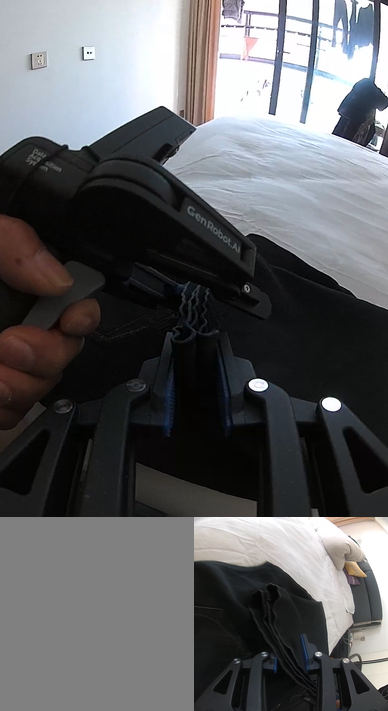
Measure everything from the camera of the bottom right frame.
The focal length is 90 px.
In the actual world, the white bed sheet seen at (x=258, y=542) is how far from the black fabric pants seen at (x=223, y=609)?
About 191 mm

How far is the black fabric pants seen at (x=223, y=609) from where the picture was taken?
About 101 mm

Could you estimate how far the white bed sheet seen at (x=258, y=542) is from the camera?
About 172 mm

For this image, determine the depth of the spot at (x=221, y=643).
About 93 mm

